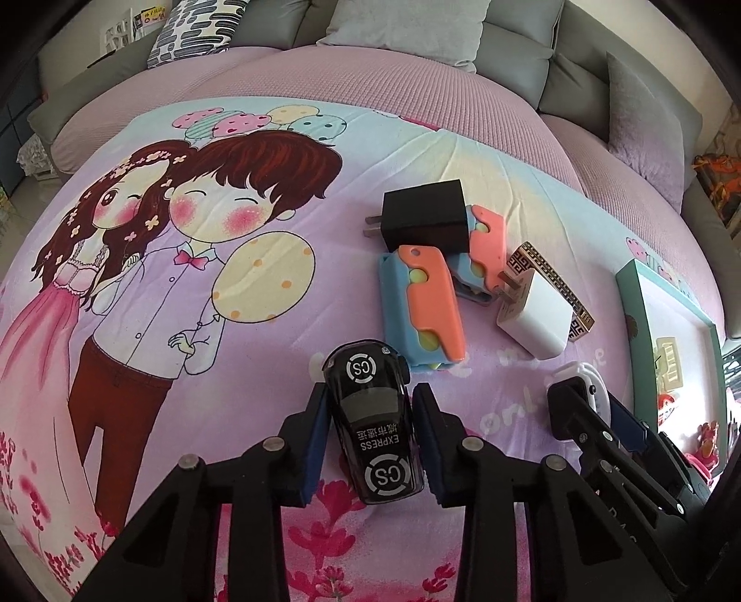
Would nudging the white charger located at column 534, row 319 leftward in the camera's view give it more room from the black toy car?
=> no
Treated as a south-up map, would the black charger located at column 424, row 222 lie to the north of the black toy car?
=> no
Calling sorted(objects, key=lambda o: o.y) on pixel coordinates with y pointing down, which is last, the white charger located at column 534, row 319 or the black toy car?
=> the black toy car
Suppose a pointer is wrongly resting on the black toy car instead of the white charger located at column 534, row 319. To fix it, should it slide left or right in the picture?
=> right
